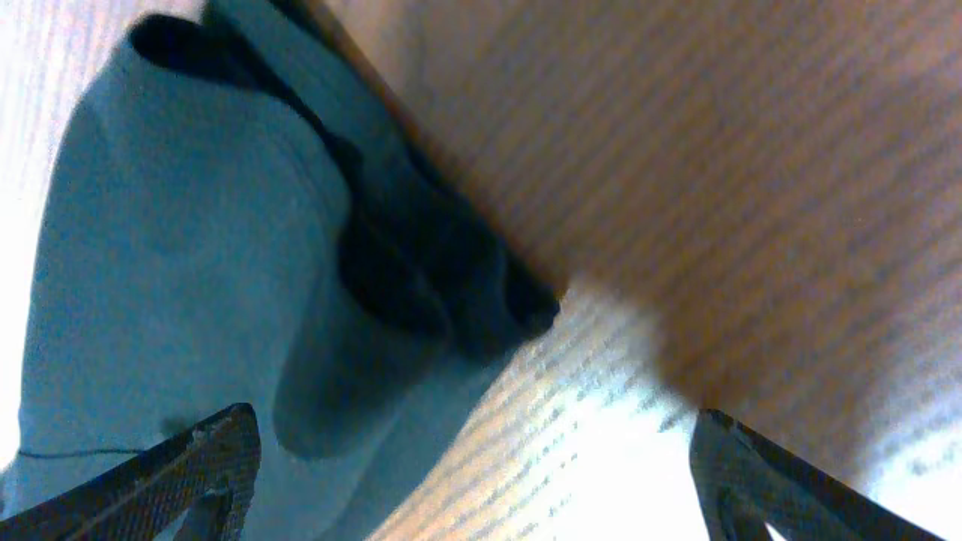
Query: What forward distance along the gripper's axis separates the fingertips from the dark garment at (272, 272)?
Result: The approach-axis offset between the TCP and the dark garment at (272, 272) is 1.9 inches.
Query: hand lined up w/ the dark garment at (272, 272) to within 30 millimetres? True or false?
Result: false
